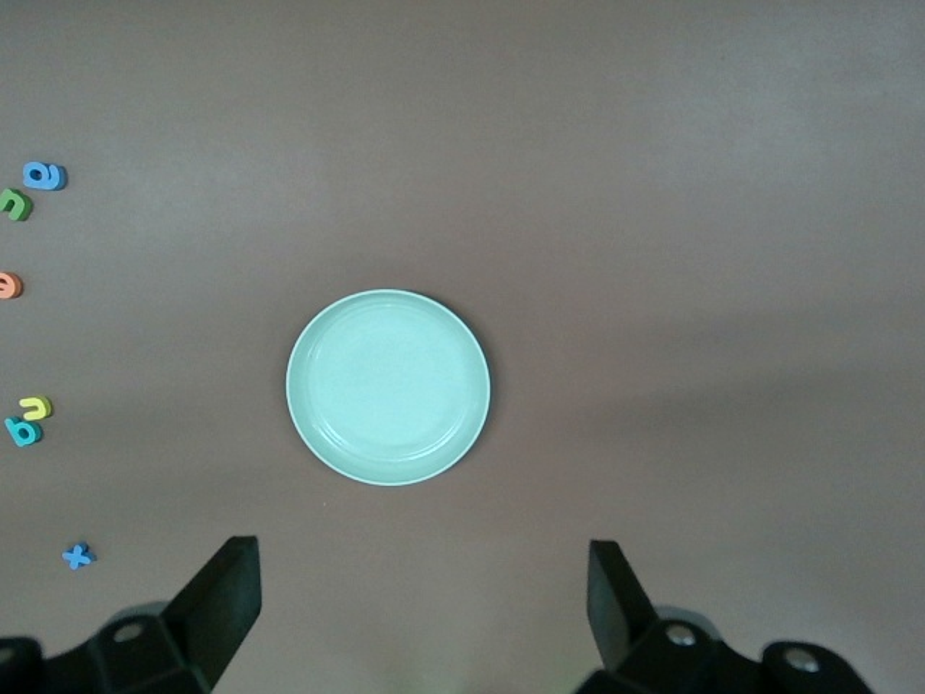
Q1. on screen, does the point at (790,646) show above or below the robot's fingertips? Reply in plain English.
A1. In the picture, the point at (790,646) is below the robot's fingertips.

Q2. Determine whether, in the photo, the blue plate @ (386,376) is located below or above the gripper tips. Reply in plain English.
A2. In the photo, the blue plate @ (386,376) is above the gripper tips.

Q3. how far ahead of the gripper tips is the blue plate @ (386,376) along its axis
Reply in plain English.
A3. Close to 40.2 cm.

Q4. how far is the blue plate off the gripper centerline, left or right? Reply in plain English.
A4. From here, 6.5 cm to the left.

